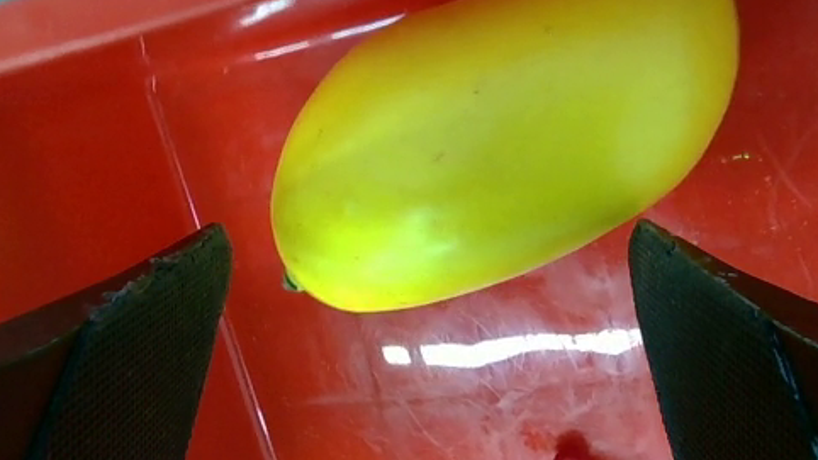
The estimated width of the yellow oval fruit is 5.9 centimetres.
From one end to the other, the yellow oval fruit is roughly 10.7 centimetres.
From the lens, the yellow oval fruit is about 12.9 centimetres away.
